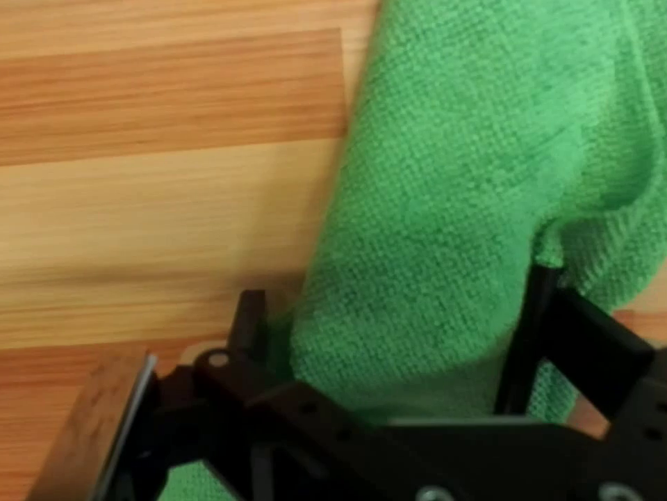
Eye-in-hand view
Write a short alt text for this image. Close-up of a black gripper and a green cloth on a wood-plank surface.
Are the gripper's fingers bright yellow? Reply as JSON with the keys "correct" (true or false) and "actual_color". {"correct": false, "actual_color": "black"}
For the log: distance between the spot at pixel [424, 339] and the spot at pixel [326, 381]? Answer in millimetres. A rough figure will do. About 33 mm
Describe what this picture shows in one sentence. A black robotic gripper is at a green textured cloth lying on a striped wooden surface.
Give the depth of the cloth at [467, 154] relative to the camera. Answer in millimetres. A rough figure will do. About 145 mm
